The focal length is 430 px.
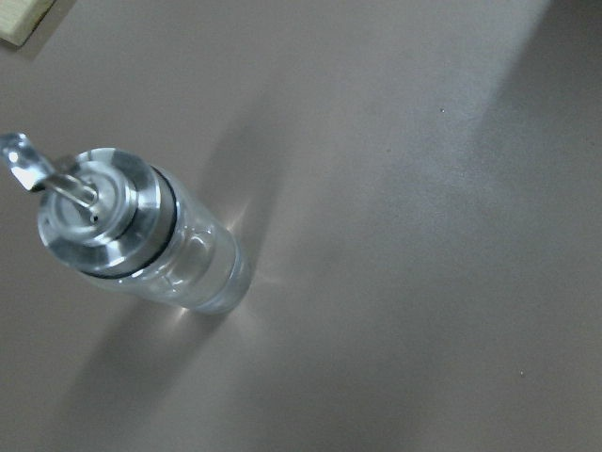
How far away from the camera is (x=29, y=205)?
0.360 m

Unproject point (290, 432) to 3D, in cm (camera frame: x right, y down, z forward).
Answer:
(-0.8, 14.3, 29.9)

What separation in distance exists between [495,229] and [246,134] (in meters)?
0.207

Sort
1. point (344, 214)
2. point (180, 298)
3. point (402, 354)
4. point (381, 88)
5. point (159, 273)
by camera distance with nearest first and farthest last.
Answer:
point (159, 273) → point (180, 298) → point (402, 354) → point (344, 214) → point (381, 88)

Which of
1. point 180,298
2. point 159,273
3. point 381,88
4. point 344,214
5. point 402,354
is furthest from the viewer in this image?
point 381,88

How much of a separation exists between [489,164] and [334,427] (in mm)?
224

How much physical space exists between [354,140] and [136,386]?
248 mm

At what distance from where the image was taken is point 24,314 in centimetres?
33.7

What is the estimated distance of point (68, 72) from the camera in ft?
1.276

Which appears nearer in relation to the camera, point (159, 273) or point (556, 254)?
point (159, 273)

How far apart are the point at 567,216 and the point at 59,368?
39.3cm

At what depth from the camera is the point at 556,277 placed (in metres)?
0.309

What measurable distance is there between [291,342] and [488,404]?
0.460 ft

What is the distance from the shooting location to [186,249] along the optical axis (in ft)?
0.654

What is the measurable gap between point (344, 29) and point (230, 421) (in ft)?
1.065

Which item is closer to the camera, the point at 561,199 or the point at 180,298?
the point at 180,298

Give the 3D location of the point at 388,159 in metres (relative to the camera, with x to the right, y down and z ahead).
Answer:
(0.067, -0.051, 0.341)

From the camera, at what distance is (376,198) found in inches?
13.17

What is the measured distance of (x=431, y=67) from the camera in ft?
1.173

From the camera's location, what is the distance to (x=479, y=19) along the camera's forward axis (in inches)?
14.36

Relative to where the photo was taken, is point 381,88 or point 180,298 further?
point 381,88

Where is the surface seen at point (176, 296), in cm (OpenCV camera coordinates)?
(-6.6, 3.8, 22.8)

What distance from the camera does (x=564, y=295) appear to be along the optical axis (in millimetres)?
305
